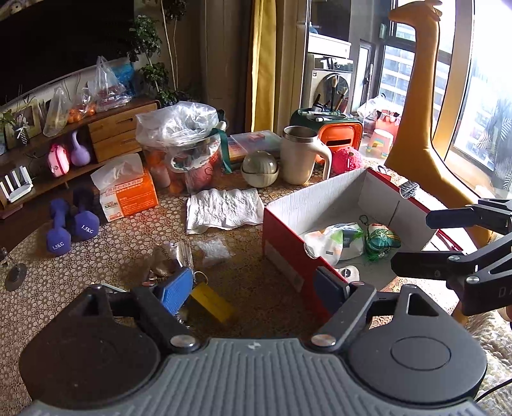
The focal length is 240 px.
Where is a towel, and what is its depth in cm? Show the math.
Pixel: (224, 208)
Edge pixels: (186, 213), (263, 204)
Span in the image = √((263 - 186)² + (213 - 204)²) = 78 px
Physical span ≈ 17.0 cm
Distance from the camera = focal length × physical span / span in the image = 240 × 17.0 / 78 = 52.3 cm
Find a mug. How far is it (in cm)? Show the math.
Pixel: (302, 155)
Edge pixels: (280, 155), (332, 155)
Span in the image = 332 - 280 = 52 px
Physical span ≈ 12.9 cm
Distance from the camera = focal length × physical span / span in the image = 240 × 12.9 / 52 = 59.5 cm
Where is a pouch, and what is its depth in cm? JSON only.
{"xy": [382, 238], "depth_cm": 37.8}
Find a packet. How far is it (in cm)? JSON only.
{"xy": [336, 240], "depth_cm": 38.9}
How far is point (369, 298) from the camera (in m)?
0.080
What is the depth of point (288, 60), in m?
1.447
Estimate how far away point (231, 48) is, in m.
1.394
